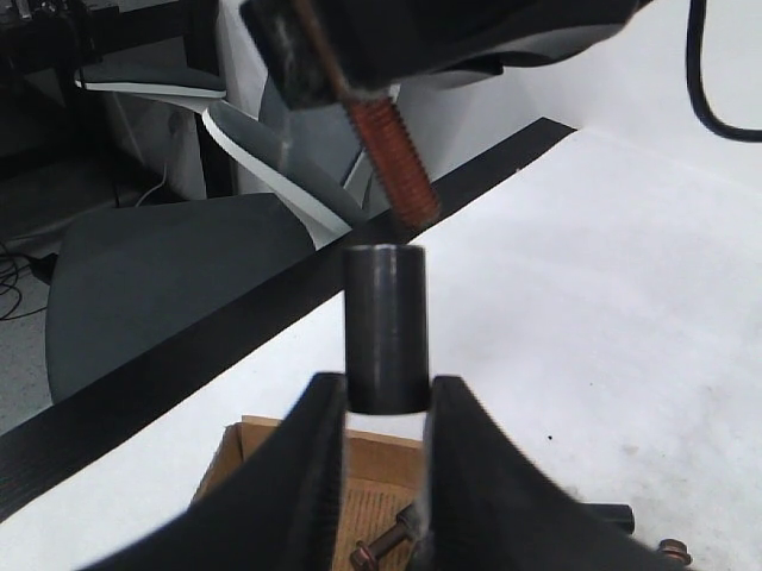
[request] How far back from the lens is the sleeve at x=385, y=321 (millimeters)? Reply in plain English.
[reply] I'd say 115 mm.
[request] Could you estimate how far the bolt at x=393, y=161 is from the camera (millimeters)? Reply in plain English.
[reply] Somewhere near 107 mm.
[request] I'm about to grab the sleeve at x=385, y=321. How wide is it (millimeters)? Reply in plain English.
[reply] Roughly 17 mm.
